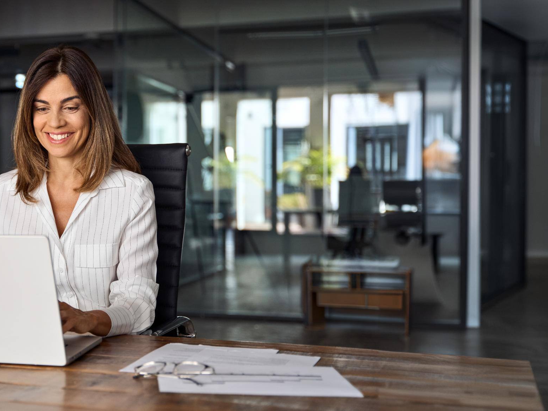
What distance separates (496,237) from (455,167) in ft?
5.35

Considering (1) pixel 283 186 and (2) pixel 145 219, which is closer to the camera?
(2) pixel 145 219

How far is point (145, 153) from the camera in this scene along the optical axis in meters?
1.98

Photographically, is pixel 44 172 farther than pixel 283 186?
No

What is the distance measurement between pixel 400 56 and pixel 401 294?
5.53ft

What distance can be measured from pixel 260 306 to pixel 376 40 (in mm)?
2136

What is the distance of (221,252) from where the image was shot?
529 cm

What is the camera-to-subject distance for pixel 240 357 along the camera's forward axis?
1098 mm

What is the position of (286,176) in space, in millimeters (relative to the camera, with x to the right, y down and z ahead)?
(90, -214, 5122)

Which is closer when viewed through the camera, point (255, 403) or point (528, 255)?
point (255, 403)

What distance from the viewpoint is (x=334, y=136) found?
507 centimetres

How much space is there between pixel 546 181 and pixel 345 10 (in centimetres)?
634

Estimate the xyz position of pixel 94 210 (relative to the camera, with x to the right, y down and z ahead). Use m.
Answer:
(-0.45, 0.01, 1.67)

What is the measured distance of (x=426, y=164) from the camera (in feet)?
16.5

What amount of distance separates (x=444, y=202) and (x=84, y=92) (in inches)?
149

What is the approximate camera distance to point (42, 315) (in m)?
0.98

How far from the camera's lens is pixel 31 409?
85 centimetres

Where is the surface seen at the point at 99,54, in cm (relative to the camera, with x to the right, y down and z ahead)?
(-212, -184, 815)

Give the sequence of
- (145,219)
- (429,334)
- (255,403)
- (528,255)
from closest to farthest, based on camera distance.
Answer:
(255,403) < (145,219) < (429,334) < (528,255)

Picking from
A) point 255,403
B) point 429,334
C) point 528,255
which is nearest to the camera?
point 255,403

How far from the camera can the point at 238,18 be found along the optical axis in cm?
519

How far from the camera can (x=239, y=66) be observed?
513 cm

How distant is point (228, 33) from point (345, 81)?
97 centimetres
